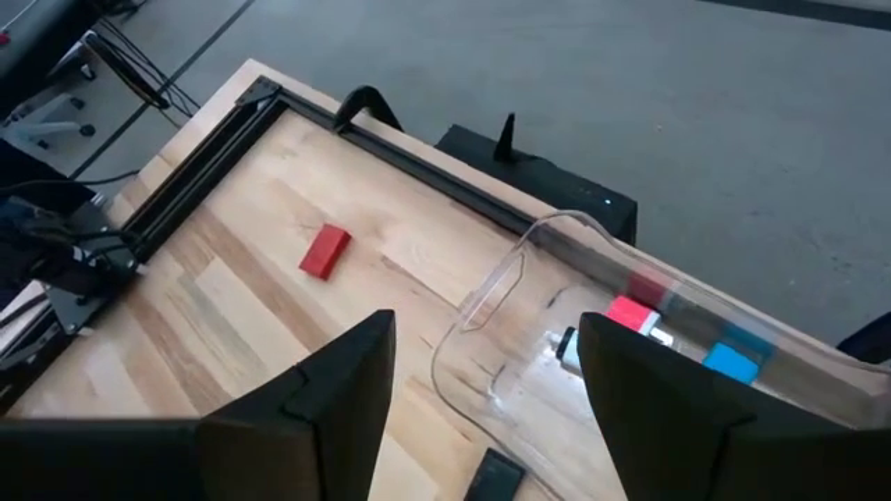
[INFO] the small red block at pixel (332, 238) sideways distance from gripper: 14.4 cm to the left
[INFO] the small red block at pixel (332, 238) ahead of fingertips along the gripper's axis: 40.6 cm
